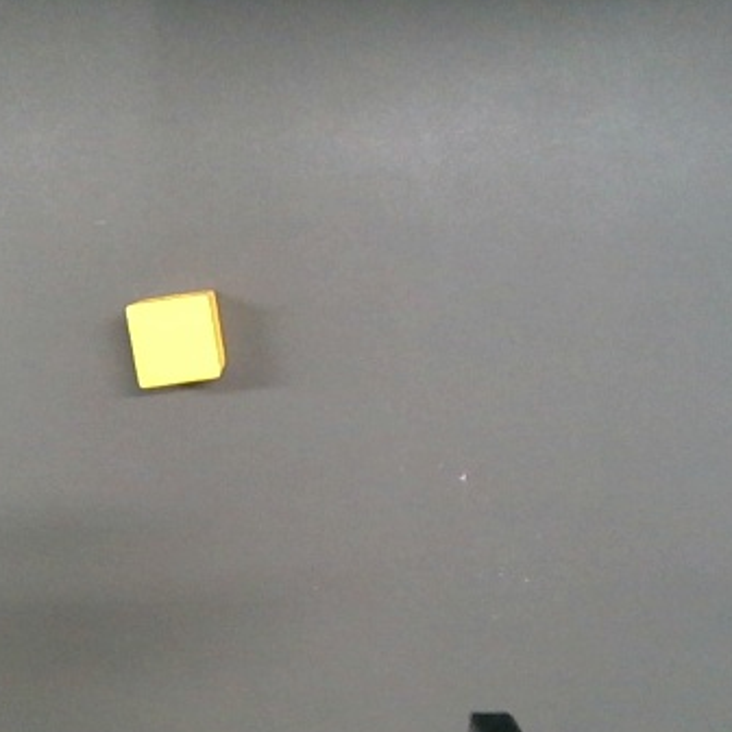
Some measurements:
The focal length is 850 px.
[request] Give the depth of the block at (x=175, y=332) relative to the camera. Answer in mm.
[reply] 503 mm
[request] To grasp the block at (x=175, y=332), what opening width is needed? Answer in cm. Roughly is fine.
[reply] 5 cm
